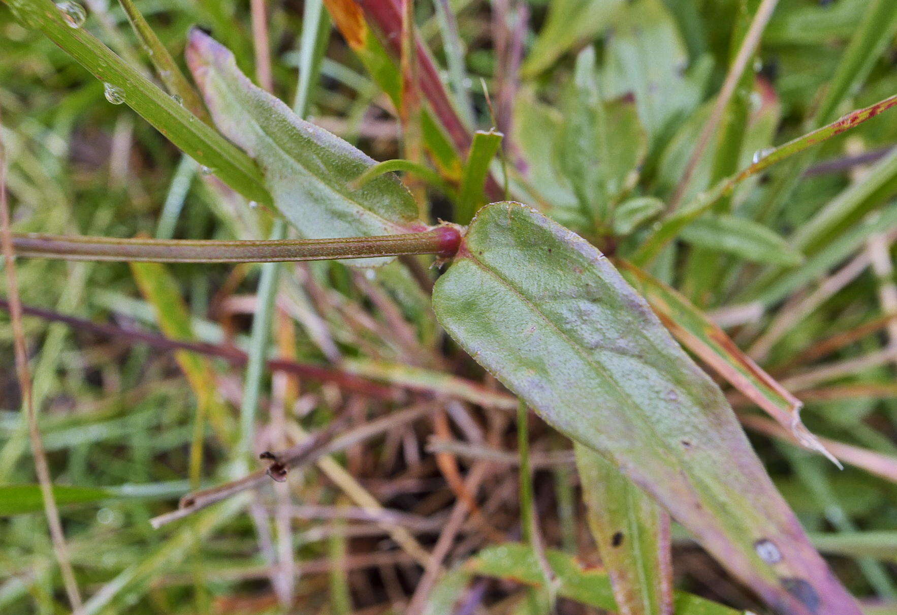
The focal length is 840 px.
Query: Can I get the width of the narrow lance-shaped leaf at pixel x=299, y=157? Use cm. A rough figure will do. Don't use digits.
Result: one centimetre
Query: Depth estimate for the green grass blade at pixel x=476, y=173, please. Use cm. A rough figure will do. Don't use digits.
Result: eleven centimetres
